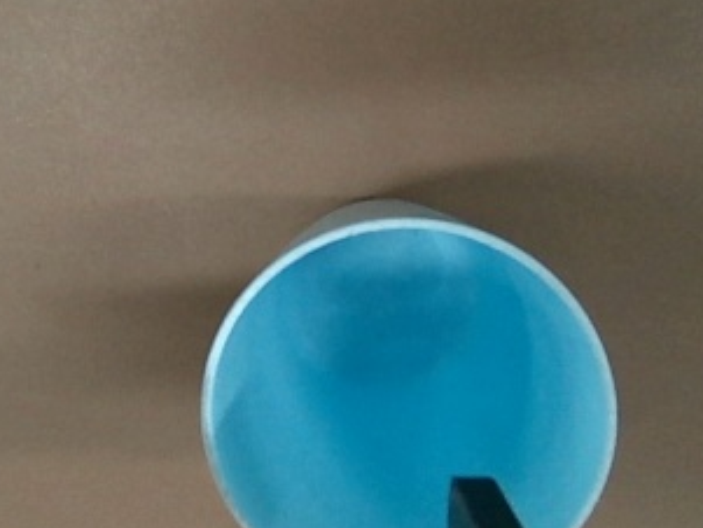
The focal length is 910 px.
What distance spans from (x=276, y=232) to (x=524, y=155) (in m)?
0.069

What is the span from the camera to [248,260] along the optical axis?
249 millimetres

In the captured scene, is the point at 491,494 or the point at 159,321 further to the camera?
the point at 159,321

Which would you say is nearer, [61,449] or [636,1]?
[636,1]

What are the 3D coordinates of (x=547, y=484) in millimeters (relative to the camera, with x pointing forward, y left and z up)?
(194, -39, -44)

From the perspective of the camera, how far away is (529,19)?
236 mm

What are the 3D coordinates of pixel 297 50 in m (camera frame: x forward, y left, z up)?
(0.236, 0.014, 0.057)

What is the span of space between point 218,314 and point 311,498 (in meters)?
0.067

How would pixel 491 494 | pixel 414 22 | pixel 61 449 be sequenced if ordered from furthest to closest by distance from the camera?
pixel 61 449 > pixel 414 22 > pixel 491 494

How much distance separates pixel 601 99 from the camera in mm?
241

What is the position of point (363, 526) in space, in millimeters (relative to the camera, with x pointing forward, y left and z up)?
(203, -2, -56)

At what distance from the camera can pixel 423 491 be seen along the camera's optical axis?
21.5 centimetres

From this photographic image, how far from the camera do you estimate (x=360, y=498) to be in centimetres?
21.1

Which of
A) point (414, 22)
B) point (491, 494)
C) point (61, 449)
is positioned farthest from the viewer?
point (61, 449)

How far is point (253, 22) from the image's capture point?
234 millimetres

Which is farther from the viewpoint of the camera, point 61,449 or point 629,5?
point 61,449

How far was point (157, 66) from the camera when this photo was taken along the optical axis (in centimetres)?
23.6

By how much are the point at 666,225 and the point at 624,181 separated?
0.016 meters

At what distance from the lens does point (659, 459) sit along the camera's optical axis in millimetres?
265

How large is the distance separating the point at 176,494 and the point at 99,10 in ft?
0.456

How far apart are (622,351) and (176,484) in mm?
130

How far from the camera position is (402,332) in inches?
9.94

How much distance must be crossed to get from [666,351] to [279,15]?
13.8 cm
